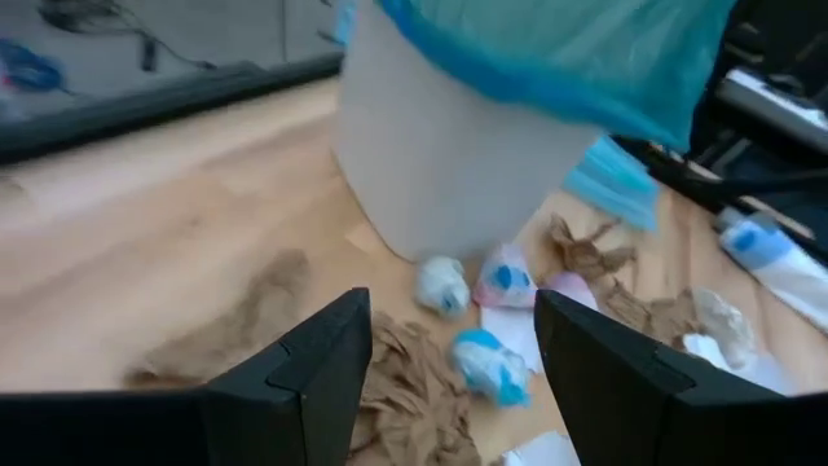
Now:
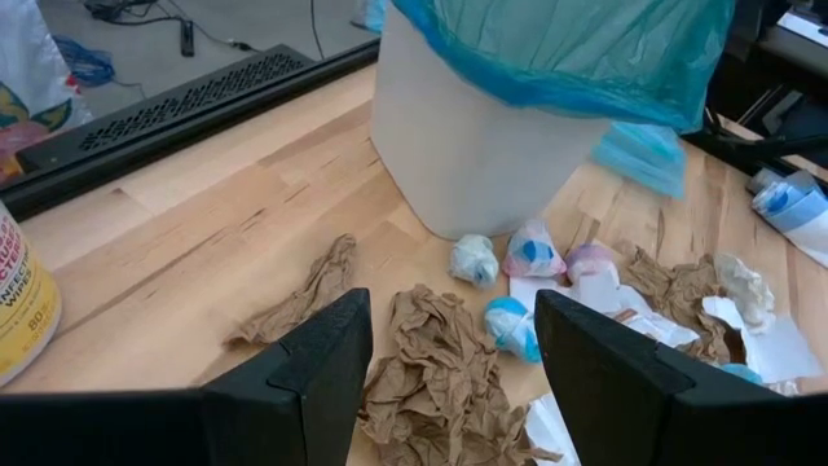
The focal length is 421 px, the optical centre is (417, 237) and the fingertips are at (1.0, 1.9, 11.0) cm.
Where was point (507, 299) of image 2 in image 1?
[479, 331]
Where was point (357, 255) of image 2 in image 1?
[307, 276]
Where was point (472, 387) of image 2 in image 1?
[438, 438]
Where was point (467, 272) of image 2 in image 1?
[434, 299]
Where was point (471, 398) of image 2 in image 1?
[436, 451]
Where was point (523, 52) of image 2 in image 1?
[506, 41]
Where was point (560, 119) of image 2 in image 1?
[549, 122]
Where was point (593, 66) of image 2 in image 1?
[585, 63]
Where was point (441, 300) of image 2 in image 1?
[404, 330]
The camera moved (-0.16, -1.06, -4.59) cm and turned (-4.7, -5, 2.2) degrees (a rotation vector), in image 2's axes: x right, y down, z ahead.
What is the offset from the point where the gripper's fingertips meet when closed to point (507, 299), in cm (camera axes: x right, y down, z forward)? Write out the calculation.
Match in image 1: (479, 331)
Lens distortion: small
With the camera's turn undone = (479, 331) rotated by (4.7, 5, -2.2) degrees = (519, 293)
Parallax in x = 519 − 507 = 12 px
Pixels from centre = 519 − 417 = 102 px
Depth = (focal length × move right − pixels from centre × move ahead) / parallax = (421 × (-0.16) − 102 × (-4.59)) / 12 = (-67.36 − (-468.18)) / 12 = 400.82 / 12 = 33.4 cm
Right of the camera = (x − centre x) × depth / focal length = (507 − 417) × 33.4 / 421 = 7.1 cm
Down from the camera = (y − centre y) × depth / focal length = (299 − 237) × 33.4 / 421 = 4.9 cm
From the fingertips = (right, down, depth) − fingertips = (7.1, 4.9, 33.4) − (1.0, 1.9, 11.0) = (6.1, 3.0, 22.4) cm
Would closing now pinch that exact spot? no
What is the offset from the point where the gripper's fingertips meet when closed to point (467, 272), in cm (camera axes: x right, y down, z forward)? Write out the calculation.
Match in image 1: (434, 299)
Lens distortion: small
With the camera's turn undone = (434, 299) rotated by (4.7, 5, -2.2) degrees = (472, 263)
Parallax in y = 263 − 272 = -9 px, too small to triangulate
Estimated depth ≈ 36.1 cm
Right of the camera = (x − centre x) × depth / focal length = (467 − 417) × 36.1 / 421 = 4.3 cm
Down from the camera = (y − centre y) × depth / focal length = (272 − 237) × 36.1 / 421 = 3.0 cm
From the fingertips = (right, down, depth) − fingertips = (4.3, 3.0, 36.1) − (1.0, 1.9, 11.0) = (3.3, 1.1, 25.1) cm
Would closing now pinch that exact spot? no
